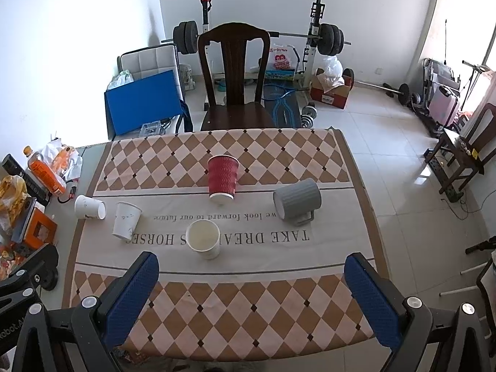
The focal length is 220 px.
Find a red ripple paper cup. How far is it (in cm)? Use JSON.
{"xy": [223, 166], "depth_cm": 58.3}
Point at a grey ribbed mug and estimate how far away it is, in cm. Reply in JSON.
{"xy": [296, 201], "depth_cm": 52.9}
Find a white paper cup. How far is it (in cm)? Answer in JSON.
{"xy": [202, 234], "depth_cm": 47.3}
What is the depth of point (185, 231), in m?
0.56
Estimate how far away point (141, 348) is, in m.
0.38
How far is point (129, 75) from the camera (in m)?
1.14
